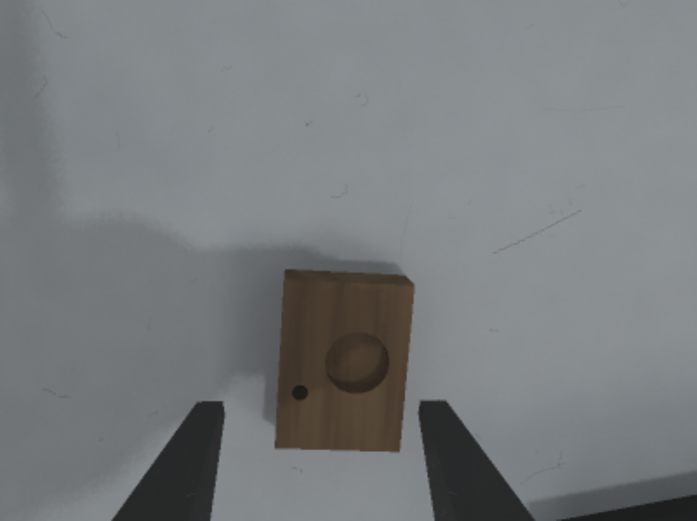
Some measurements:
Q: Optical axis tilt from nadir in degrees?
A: 13
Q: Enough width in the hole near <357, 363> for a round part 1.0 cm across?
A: yes
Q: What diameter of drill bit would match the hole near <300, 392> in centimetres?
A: 0.6
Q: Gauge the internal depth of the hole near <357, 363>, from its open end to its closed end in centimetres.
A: 0.6
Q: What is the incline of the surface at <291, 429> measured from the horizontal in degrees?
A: 0
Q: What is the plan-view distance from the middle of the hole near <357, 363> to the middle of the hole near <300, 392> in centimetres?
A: 2.3
